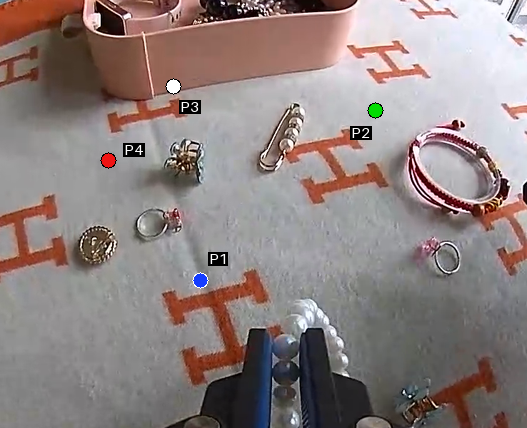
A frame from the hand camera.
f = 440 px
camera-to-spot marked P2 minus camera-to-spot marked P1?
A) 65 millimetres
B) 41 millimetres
A) 65 millimetres
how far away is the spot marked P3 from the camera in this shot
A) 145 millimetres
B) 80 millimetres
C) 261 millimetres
C) 261 millimetres
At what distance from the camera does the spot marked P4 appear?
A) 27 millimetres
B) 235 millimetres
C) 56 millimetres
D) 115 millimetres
B) 235 millimetres
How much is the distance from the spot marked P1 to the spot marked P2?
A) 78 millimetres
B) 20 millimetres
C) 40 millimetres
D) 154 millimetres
D) 154 millimetres
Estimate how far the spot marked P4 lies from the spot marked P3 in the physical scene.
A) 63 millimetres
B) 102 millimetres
A) 63 millimetres
